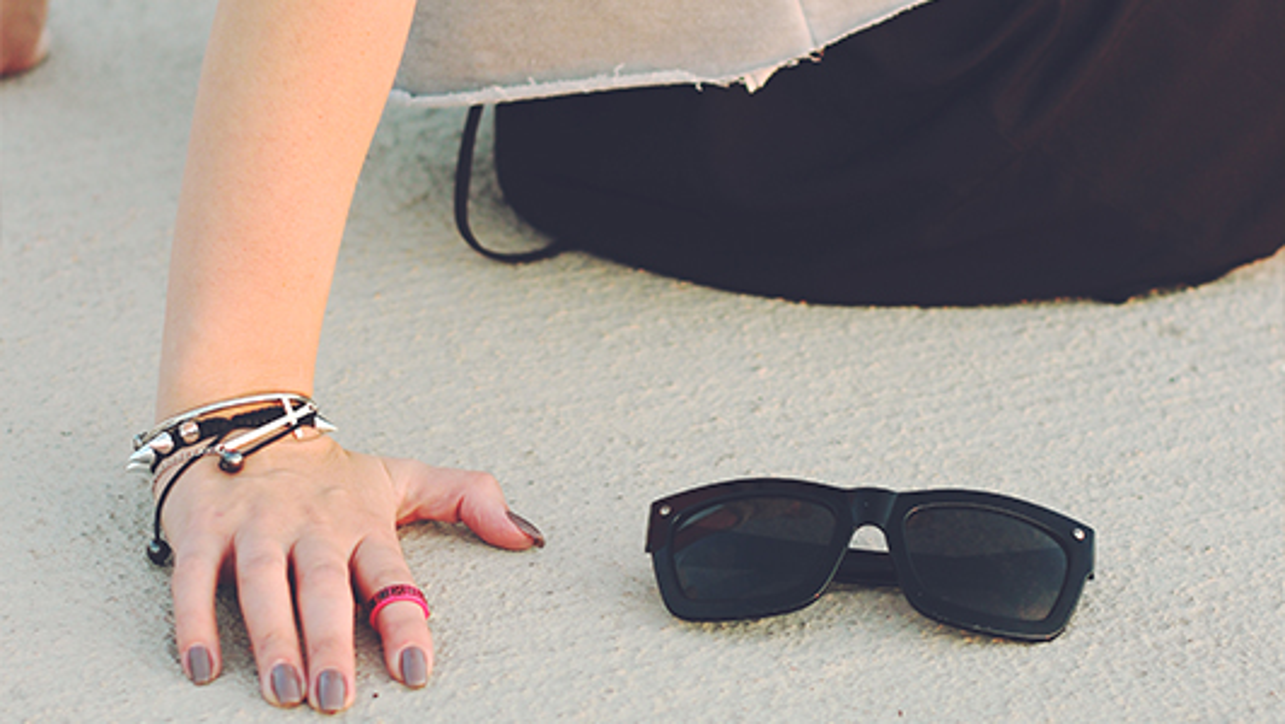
Calculate the distance from the black sunglasses near (919, 532) to the sunglasses frame near (870, 561). I need it in cm. Return JSON. -> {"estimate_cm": 2.0}
distance from camera to the leather bracelet near (218, 425)? I need it in cm. Return JSON. -> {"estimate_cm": 62.3}
Tell me how far into the scene the point at (749, 520) sits, measured from the camera. I need it in cm. Return JSON. -> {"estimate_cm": 62.0}
